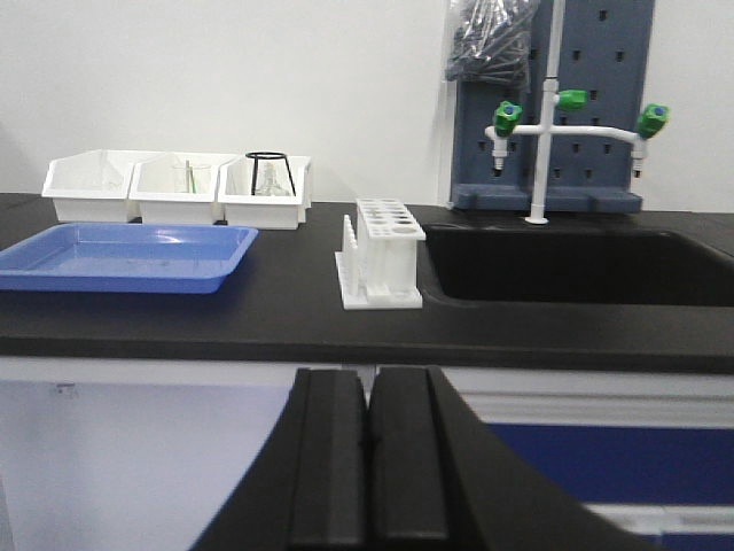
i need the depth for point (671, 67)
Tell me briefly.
Point (671, 67) sits 122.5 cm from the camera.
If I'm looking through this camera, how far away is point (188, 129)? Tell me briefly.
The distance between the lens and point (188, 129) is 127.9 cm.
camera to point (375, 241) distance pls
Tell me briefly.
Point (375, 241) appears at a camera distance of 69.6 cm.
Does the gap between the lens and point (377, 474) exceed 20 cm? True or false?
False.
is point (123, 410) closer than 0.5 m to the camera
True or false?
False.
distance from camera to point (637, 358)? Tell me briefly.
Measured from the camera, point (637, 358) is 61.1 cm away.
